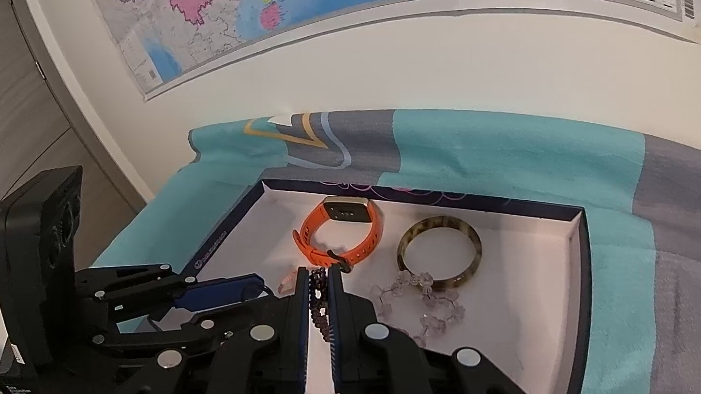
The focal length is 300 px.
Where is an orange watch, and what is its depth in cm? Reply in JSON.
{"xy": [339, 209], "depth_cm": 24.9}
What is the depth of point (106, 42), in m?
0.545
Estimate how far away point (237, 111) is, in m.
0.453
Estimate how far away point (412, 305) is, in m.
0.174
